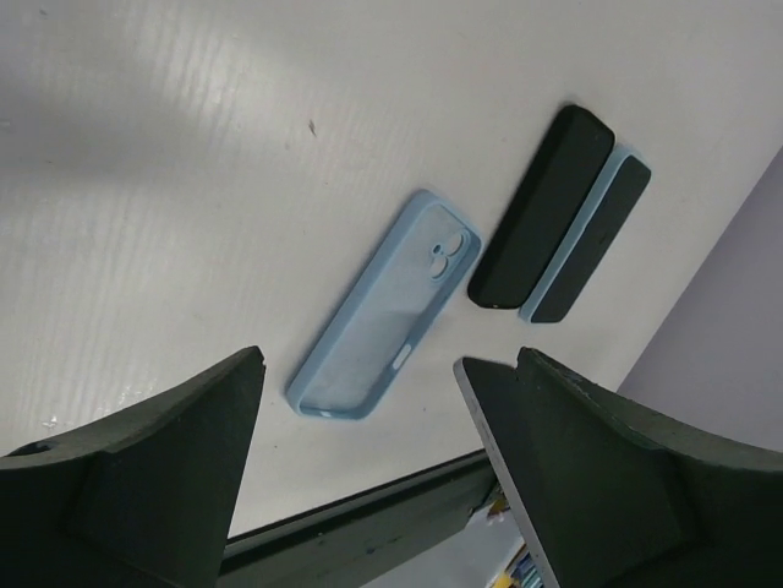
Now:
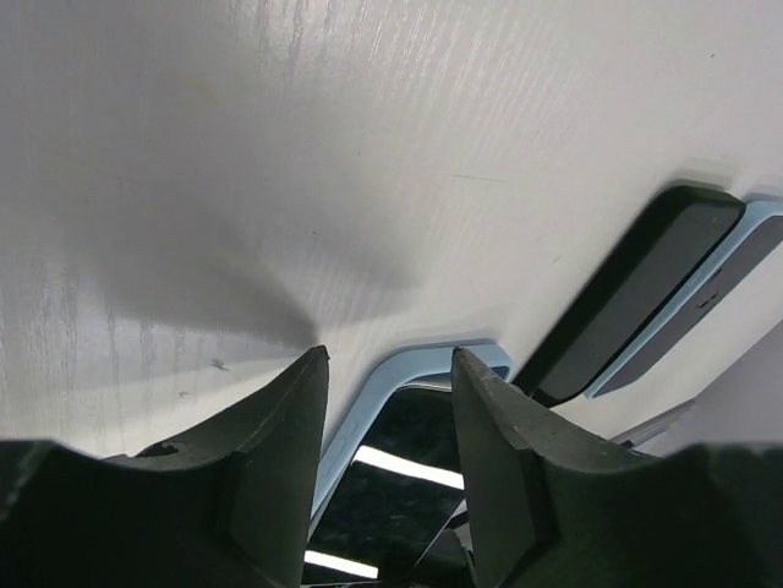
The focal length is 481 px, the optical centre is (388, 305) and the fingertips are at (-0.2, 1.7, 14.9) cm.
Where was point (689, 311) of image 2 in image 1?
[591, 246]
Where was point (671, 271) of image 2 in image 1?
[573, 183]
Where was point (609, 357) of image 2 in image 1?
[538, 271]
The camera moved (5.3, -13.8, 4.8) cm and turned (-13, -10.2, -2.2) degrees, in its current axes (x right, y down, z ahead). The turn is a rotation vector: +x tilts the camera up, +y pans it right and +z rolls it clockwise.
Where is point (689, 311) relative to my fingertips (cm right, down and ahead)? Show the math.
Same point in image 1: (591, 246)
Lens distortion: small
With the camera's turn undone = (591, 246) rotated by (13, 10.2, 2.2) degrees = (723, 128)
Shift in y = 128 - 311 = -183 px
Pixels from centre = 128 - 305 = -177 px
Depth = (focal length · move down - pixels from centre · move ahead) / shift = (481 · (-13.8) - (-177) · 4.8) / (-183) = (-6637.8 - (-849.6)) / (-183) = -5788.2 / (-183) = 31.6 cm
Right of the camera ≈ 20.2 cm
Down from the camera ≈ 0.4 cm
From the fingertips = (right, down, depth) - fingertips = (20.2, 0.4, 31.6) - (-0.2, 1.7, 14.9) = (20.4, -1.3, 16.7) cm
Is that point where the fingertips would close? no
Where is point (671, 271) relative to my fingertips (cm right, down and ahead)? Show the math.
Same point in image 1: (573, 183)
Lens distortion: small
With the camera's turn undone = (573, 183) rotated by (13, 10.2, 2.2) degrees = (712, 49)
Shift in y = 49 - 271 = -222 px
Pixels from centre = 49 - 305 = -256 px
Depth = (focal length · move down - pixels from centre · move ahead) / shift = (481 · (-13.8) - (-256) · 4.8) / (-222) = (-6637.8 - (-1228.8)) / (-222) = -5409 / (-222) = 24.4 cm
Right of the camera ≈ 14.6 cm
Down from the camera ≈ -1.8 cm
From the fingertips = (right, down, depth) - fingertips = (14.6, -1.8, 24.4) - (-0.2, 1.7, 14.9) = (14.8, -3.5, 9.5) cm
Is that point where the fingertips would close? no
